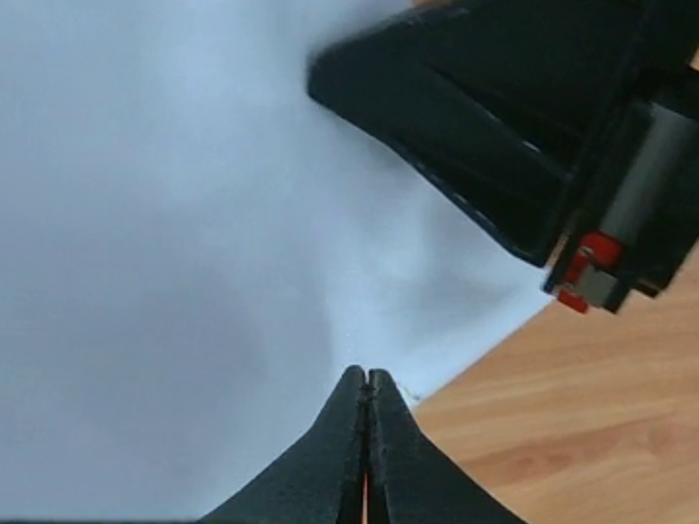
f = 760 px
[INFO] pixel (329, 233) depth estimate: 0.221 meters
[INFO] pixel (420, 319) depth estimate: 0.243 meters
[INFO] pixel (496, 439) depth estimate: 0.269 meters
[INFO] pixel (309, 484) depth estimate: 0.090 meters
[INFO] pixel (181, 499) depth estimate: 0.210 meters
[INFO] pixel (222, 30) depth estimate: 0.196 meters
